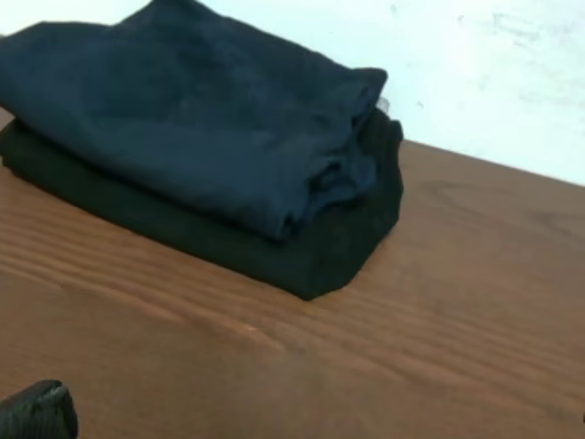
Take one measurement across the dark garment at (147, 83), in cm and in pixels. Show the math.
Actual size ≈ 27.4 cm
Opposite edges: (20, 32), (376, 175)
Size in pixels = √((376 − 20)² + (175 − 32)²) = 384 px
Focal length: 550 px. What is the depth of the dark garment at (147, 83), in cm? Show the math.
Depth = focal length × actual size ÷ size in pixels = 550 × 27.4 ÷ 384 = 39.2 cm
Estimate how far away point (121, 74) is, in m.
0.393
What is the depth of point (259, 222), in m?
0.343
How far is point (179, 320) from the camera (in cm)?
32.5
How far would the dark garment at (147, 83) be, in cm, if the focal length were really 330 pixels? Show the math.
Depth = focal length × actual size ÷ size in pixels = 330 × 27.4 ÷ 384 = 23.5 cm
